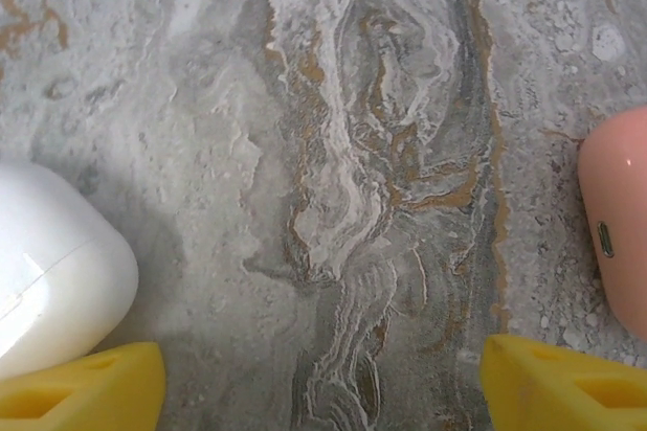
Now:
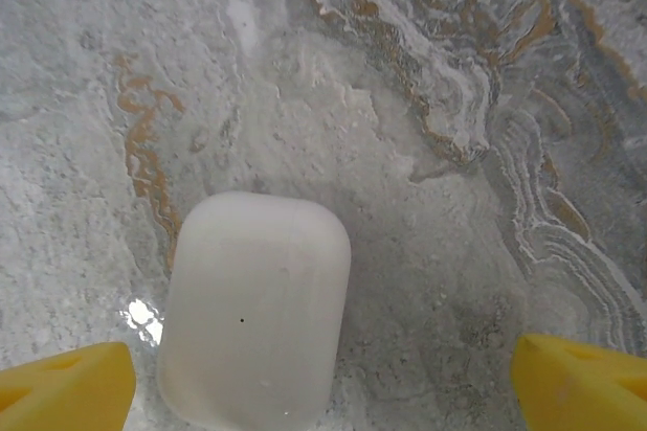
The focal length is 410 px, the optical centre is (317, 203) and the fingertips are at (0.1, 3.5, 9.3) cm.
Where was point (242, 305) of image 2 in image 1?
out of view
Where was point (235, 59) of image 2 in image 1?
[153, 32]
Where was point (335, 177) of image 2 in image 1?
[173, 213]
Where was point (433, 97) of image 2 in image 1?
[318, 198]
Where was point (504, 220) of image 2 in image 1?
[307, 358]
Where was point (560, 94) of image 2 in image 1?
[433, 271]
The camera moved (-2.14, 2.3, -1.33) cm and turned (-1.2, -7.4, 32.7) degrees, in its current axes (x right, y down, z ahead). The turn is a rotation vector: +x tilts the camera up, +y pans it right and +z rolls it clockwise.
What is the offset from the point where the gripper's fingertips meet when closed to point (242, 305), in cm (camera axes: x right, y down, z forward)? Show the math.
Match in image 1: out of view, so can't triangulate
Estimated depth ≈ 9.5 cm
Right of the camera = (x − centre x) × depth ÷ focal length = (242 − 317) × 9.5 ÷ 410 = -1.7 cm
Down from the camera = (y − centre y) × depth ÷ focal length = (305 − 203) × 9.5 ÷ 410 = 2.4 cm
From the fingertips = (right, down, depth) − fingertips = (-1.7, 2.4, 9.5) − (0.1, 3.5, 9.3) = (-1.8, -1.1, 0.2) cm
If I closed now, would that point be between the fingertips? maybe
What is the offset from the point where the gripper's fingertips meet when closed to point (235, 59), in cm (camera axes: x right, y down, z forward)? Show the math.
Match in image 1: (153, 32)
Lens distortion: small
With the camera's turn undone = (153, 32) rotated by (1.2, 7.4, -32.7) degrees = (144, 128)
Parallax in x = 144 − 235 = -91 px
Pixels from centre = 144 − 317 = -173 px
Depth = (focal length × move right − pixels from centre × move ahead) ÷ parallax = (410 × (-2.14) − (-173) × (-1.33)) ÷ (-91) = (-877.4 − 230.09) ÷ (-91) = -1107.49 ÷ (-91) = 12.2 cm
Right of the camera = (x − centre x) × depth ÷ focal length = (235 − 317) × 12.2 ÷ 410 = -2.4 cm
Down from the camera = (y − centre y) × depth ÷ focal length = (59 − 203) × 12.2 ÷ 410 = -4.3 cm
From the fingertips = (right, down, depth) − fingertips = (-2.4, -4.3, 12.2) − (0.1, 3.5, 9.3) = (-2.5, -7.8, 2.9) cm
If I closed now, would that point be between the fingertips? no
